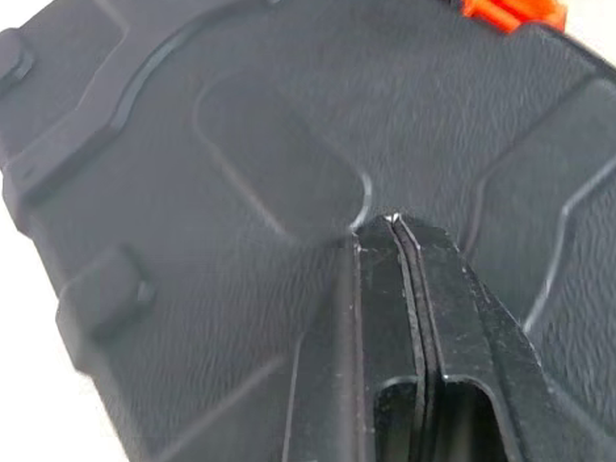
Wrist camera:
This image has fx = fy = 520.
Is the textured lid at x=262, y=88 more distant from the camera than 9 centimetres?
yes
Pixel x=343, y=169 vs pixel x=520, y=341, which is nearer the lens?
pixel x=520, y=341
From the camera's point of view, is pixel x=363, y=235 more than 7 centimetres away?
yes
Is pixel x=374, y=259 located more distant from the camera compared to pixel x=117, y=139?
no
